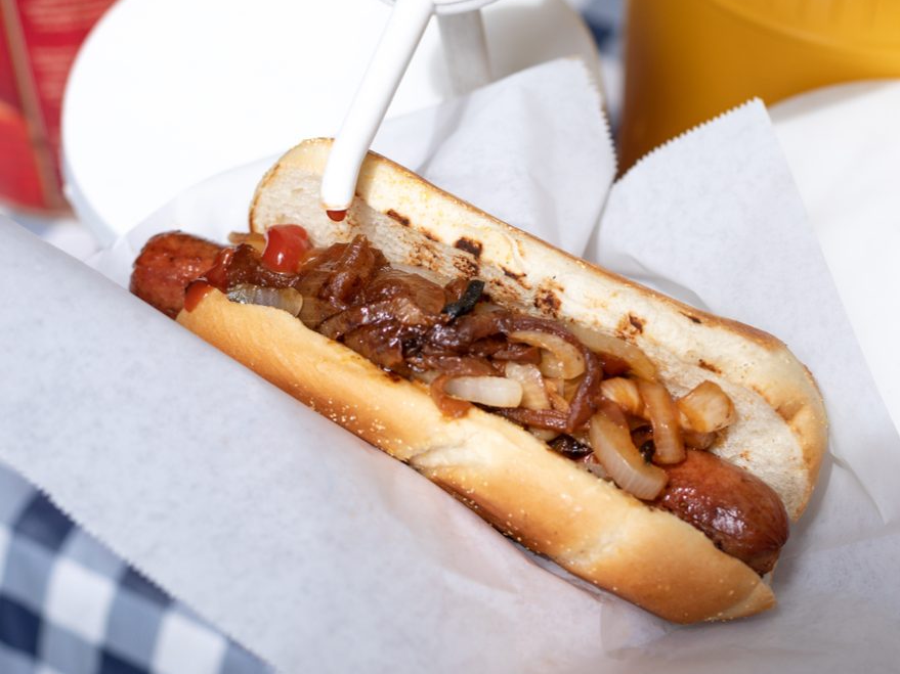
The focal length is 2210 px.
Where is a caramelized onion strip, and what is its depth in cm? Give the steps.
Location: (623, 455)
Opposite edges: (594, 413), (653, 497)
Size in the image = √((653 - 594)² + (497 - 413)²) = 103 px
True size ≈ 2.4 cm
Depth = focal length · true size / size in the image = 2210 · 2.4 / 103 = 51.5 cm
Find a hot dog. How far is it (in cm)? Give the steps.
Location: (534, 376)
Opposite edges: (166, 233), (795, 519)
Size in the image = √((795 - 166)² + (519 - 233)²) = 691 px
True size ≈ 16.6 cm
Depth = focal length · true size / size in the image = 2210 · 16.6 / 691 = 53.1 cm
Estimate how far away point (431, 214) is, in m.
0.54
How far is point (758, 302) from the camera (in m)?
0.55
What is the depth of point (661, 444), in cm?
52.6
